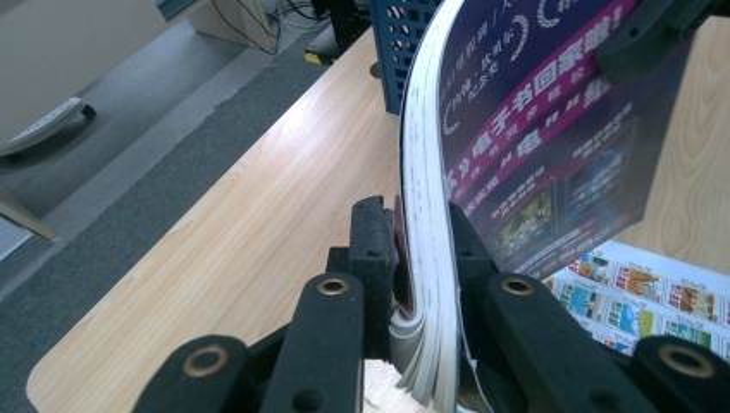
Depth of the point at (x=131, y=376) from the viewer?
0.34 m

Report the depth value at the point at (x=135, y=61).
1.87 m

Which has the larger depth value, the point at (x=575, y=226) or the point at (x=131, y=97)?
the point at (x=131, y=97)

